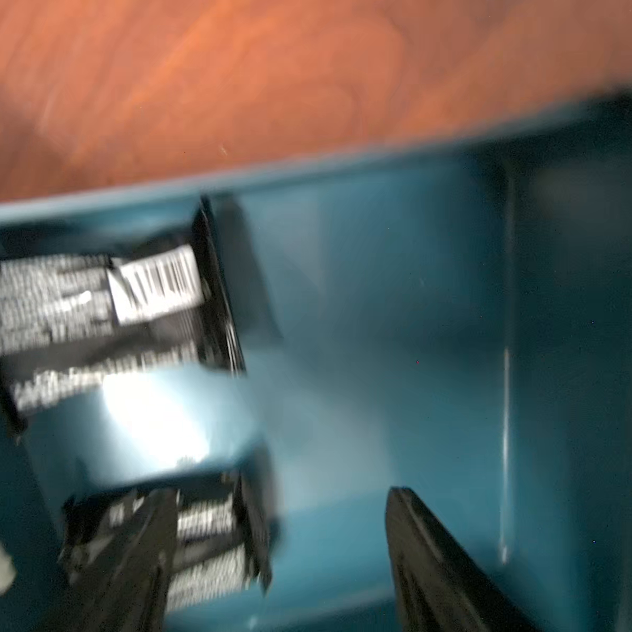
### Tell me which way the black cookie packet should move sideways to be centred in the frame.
right

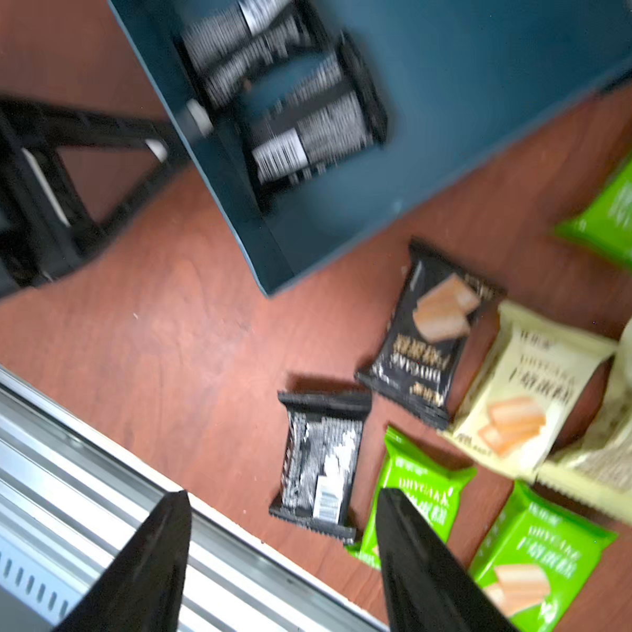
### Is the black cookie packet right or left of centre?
right

